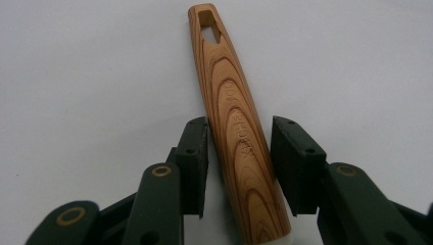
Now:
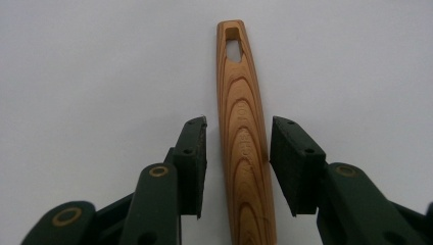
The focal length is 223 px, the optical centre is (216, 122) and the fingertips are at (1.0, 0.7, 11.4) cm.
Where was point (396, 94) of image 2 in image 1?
[396, 97]
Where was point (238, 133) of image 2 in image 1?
[230, 114]
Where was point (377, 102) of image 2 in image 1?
[376, 103]
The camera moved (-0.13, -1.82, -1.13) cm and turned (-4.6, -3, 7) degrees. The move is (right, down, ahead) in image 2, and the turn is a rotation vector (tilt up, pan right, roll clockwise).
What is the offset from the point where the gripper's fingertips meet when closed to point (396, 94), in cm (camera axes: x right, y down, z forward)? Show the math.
Same point in image 1: (396, 97)
Lens distortion: small
With the camera's turn undone = (396, 97) rotated by (4.6, 3, -7) degrees = (414, 53)
Disparity in y = 53 - 94 = -41 px
Pixels from centre = 53 - 122 = -69 px
Depth = (focal length · move down - pixels from centre · move ahead) / disparity = (223 · (-1.82) - (-69) · (-1.13)) / (-41) = (-405.86 - 77.97) / (-41) = -483.83 / (-41) = 11.8 cm
Right of the camera ≈ 9.7 cm
Down from the camera ≈ -1.5 cm
From the fingertips = (right, down, depth) - fingertips = (9.7, -1.5, 11.8) - (1.0, 0.7, 11.4) = (8.7, -2.2, 0.4) cm
Between the fingers? no
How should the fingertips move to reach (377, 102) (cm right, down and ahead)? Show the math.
Same point in image 1: (376, 103)
Lens distortion: small
With the camera's turn undone = (376, 103) rotated by (4.6, 3, -7) degrees = (392, 62)
Disparity in y = 62 - 102 = -40 px
Pixels from centre = 62 - 122 = -60 px
Depth = (focal length · move down - pixels from centre · move ahead) / disparity = (223 · (-1.82) - (-60) · (-1.13)) / (-40) = (-405.86 - 67.8) / (-40) = -473.66 / (-40) = 11.8 cm
Right of the camera = (x - centre x) · depth / focal length = (377 - 216) · 11.8 / 223 = 8.5 cm
Down from the camera = (y - centre y) · depth / focal length = (102 - 122) · 11.8 / 223 = -1.1 cm
From the fingertips = (right, down, depth) - fingertips = (8.5, -1.1, 11.8) - (1.0, 0.7, 11.4) = (7.5, -1.8, 0.4) cm
Between the fingers? no
